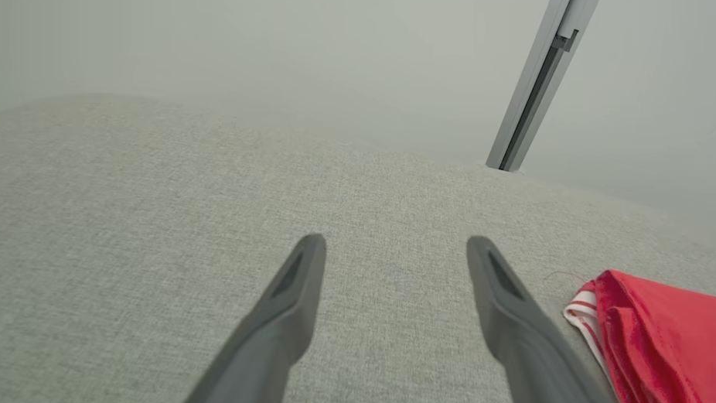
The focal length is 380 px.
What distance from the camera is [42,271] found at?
20.3 centimetres

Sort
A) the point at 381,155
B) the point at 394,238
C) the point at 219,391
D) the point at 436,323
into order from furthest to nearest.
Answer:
the point at 381,155 > the point at 394,238 > the point at 436,323 > the point at 219,391

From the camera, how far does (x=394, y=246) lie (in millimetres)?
254

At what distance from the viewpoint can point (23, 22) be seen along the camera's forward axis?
2.279 feet

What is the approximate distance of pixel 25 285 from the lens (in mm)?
195

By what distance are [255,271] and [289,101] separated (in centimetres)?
54.0

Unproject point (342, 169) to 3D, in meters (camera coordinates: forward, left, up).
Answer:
(0.345, 0.014, 0.028)

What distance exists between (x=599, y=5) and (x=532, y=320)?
26.98 inches

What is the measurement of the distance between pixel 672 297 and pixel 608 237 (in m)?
0.12

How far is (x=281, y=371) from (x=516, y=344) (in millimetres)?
46

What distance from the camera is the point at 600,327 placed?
0.634ft

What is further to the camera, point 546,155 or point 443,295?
point 546,155

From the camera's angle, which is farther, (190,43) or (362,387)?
(190,43)

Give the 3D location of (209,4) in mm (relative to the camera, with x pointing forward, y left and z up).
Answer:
(641, 234, 314)

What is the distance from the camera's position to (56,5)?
0.67 metres

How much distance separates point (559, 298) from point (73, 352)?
25.9 cm

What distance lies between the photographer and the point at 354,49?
64.7 centimetres

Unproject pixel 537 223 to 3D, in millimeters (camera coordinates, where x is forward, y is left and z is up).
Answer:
(311, -155, -19)

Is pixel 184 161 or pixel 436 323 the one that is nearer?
pixel 436 323

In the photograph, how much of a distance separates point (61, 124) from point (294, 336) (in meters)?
0.37

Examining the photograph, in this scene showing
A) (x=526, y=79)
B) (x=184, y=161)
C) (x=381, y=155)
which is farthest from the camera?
(x=526, y=79)

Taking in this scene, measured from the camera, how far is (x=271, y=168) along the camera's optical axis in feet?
1.07

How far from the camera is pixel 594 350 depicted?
0.629 feet
